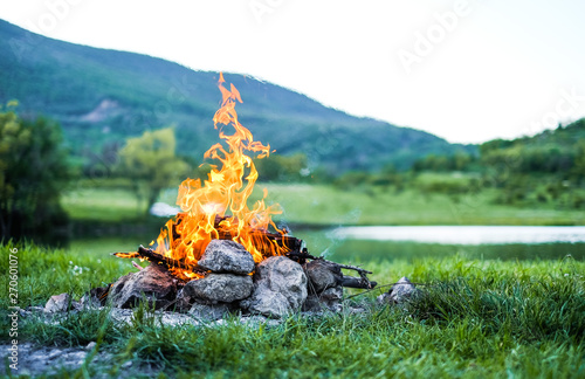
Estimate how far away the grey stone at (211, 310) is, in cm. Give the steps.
Endpoints: (188, 311), (230, 313)
Physical size ≈ 35.6 cm
Apparent size = √((230 - 188)² + (313 - 311)²) = 42 px
Focal length ≈ 460 px
Distance from the camera = focal length · physical size / apparent size = 460 · 35.6 / 42 = 389.9 cm
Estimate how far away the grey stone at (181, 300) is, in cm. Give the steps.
Endpoints: (184, 287), (169, 310)
Physical size ≈ 23.7 cm
Apparent size = √((184 - 169)² + (310 - 287)²) = 27 px
Distance from the camera = focal length · physical size / apparent size = 460 · 23.7 / 27 = 403.8 cm
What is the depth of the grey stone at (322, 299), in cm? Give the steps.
Endpoints: (302, 306), (342, 305)
Physical size ≈ 37.1 cm
Apparent size = √((342 - 302)² + (306 - 305)²) = 40 px
Distance from the camera = focal length · physical size / apparent size = 460 · 37.1 / 40 = 426.6 cm
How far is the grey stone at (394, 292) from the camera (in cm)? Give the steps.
Endpoints: (380, 303), (409, 280)
Physical size ≈ 36.2 cm
Apparent size = √((409 - 380)² + (303 - 280)²) = 37 px
Distance from the camera = focal length · physical size / apparent size = 460 · 36.2 / 37 = 450.1 cm
